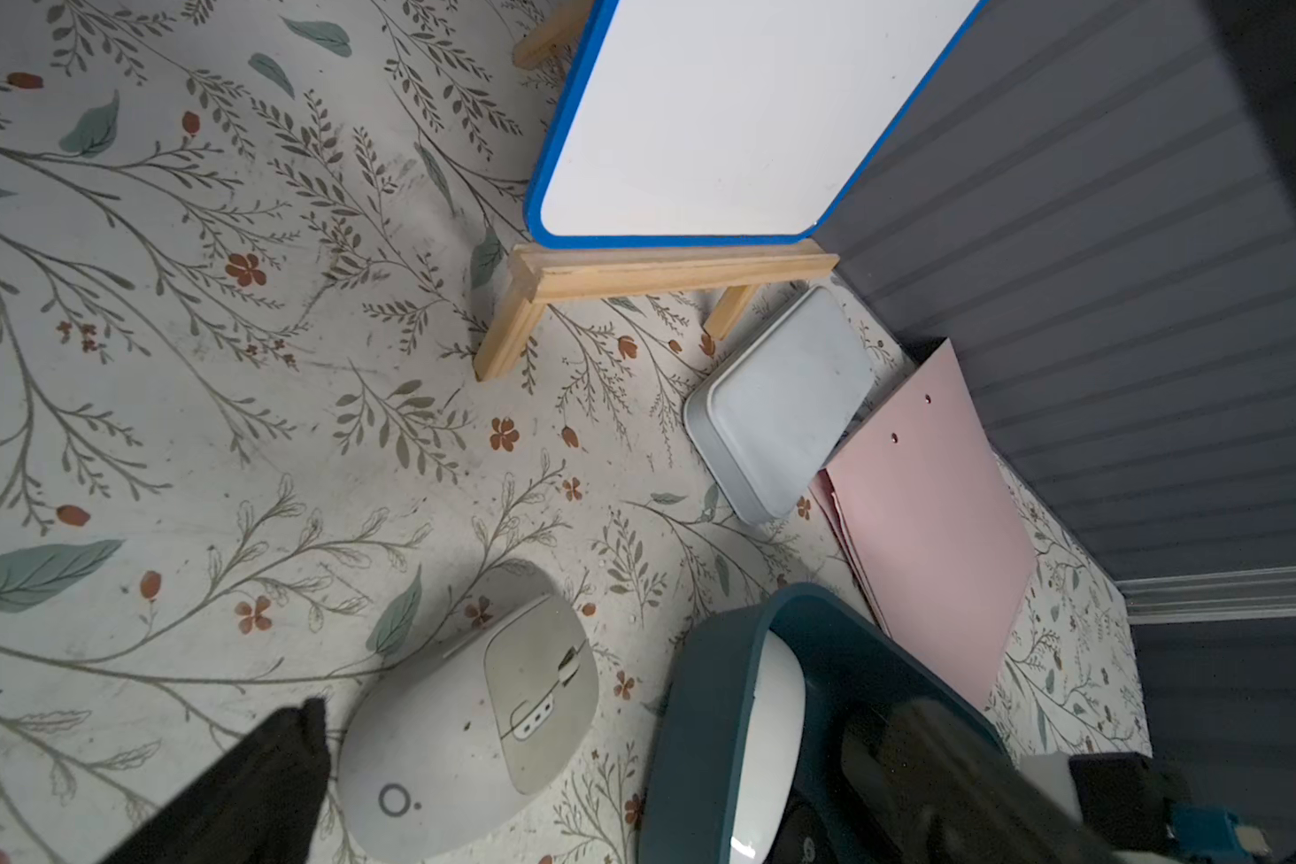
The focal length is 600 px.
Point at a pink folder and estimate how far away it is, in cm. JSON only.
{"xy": [909, 491], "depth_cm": 48.3}
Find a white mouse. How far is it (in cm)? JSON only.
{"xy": [466, 731], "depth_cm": 20.6}
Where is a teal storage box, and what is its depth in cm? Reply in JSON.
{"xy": [856, 665], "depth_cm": 34.0}
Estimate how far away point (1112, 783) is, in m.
0.22
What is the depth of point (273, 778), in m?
0.08
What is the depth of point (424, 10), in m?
0.35
